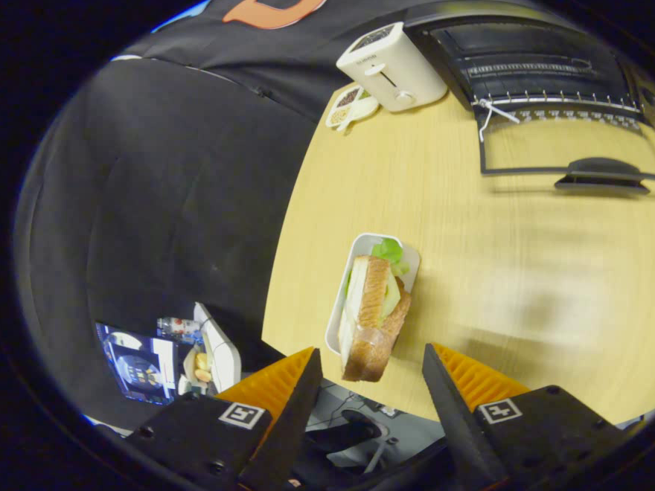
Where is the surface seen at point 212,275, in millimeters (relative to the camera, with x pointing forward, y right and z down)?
(762, -407, 112)

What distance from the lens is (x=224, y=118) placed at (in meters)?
0.63

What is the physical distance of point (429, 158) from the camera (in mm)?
299

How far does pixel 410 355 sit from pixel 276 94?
0.92m

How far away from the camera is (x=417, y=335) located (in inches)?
9.34

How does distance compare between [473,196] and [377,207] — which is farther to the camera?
[377,207]

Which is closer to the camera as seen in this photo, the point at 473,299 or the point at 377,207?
the point at 473,299

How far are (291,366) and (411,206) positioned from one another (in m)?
0.26

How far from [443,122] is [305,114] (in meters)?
0.64

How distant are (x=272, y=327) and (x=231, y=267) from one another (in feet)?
1.39

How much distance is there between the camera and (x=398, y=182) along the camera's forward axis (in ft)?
1.07

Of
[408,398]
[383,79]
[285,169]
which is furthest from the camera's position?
[285,169]

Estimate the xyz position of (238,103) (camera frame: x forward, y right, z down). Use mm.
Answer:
(640, -338, -556)

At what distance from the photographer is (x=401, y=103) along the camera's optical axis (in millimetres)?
319

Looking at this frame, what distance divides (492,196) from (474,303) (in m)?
0.14

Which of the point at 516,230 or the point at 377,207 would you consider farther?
the point at 377,207

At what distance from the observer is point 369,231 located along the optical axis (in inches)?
13.20

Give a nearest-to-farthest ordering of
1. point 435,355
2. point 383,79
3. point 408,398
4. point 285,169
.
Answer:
point 435,355, point 408,398, point 383,79, point 285,169

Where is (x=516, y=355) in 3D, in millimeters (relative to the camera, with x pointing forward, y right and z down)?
(151, 176, 122)

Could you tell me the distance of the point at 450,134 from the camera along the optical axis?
0.28 metres

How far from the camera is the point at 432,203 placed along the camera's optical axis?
277mm

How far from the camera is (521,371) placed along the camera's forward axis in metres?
0.14

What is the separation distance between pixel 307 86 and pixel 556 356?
95.0cm
